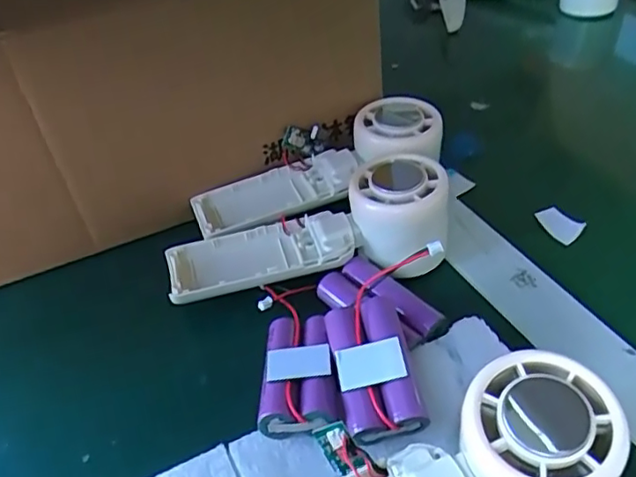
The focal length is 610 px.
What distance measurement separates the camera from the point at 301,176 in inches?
15.97

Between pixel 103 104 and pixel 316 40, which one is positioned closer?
pixel 103 104

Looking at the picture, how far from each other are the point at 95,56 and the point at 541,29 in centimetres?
49.3

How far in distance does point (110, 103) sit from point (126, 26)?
0.411 feet

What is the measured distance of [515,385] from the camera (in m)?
0.224

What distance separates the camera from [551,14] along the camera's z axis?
64.4cm

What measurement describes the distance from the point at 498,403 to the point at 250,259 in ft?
0.618

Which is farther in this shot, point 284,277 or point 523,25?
point 523,25

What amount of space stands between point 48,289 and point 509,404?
0.968 feet

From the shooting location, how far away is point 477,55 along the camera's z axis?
64.4cm

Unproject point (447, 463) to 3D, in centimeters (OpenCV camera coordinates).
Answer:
(4.9, 8.5, 22.9)

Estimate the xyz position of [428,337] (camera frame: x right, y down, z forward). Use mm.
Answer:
(56, 50, 308)

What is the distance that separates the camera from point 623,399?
0.931 feet

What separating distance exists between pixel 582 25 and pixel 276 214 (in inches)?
17.61

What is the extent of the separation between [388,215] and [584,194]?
1.643 ft

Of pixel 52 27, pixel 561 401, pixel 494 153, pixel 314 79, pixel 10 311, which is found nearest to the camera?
pixel 561 401

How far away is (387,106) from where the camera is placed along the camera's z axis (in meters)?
0.408

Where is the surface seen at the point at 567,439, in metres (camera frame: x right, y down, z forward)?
(0.086, 0.069, 0.208)

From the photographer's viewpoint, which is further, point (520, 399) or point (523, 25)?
point (523, 25)

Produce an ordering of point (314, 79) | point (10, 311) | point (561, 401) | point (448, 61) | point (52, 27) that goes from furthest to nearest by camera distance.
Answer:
1. point (448, 61)
2. point (314, 79)
3. point (10, 311)
4. point (52, 27)
5. point (561, 401)

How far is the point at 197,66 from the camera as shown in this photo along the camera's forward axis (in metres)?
0.422

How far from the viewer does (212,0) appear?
33.4 centimetres

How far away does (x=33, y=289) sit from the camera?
0.386 metres
